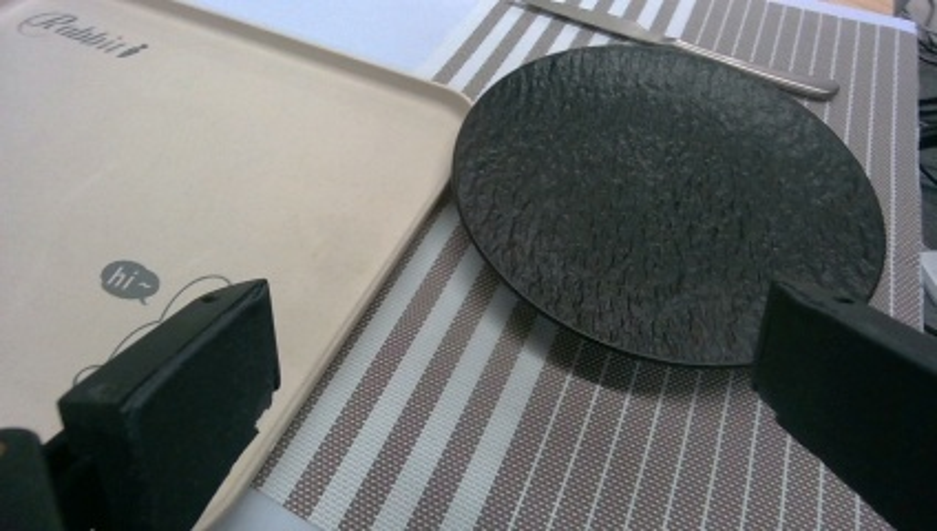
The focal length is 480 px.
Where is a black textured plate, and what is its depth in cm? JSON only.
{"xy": [659, 189], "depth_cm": 25.3}
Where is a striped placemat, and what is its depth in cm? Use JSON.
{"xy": [476, 423], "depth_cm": 19.9}
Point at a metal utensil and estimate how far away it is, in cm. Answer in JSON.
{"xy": [812, 87], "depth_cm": 30.7}
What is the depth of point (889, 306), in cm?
23.3
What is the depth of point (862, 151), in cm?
28.6
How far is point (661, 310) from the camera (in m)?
0.210
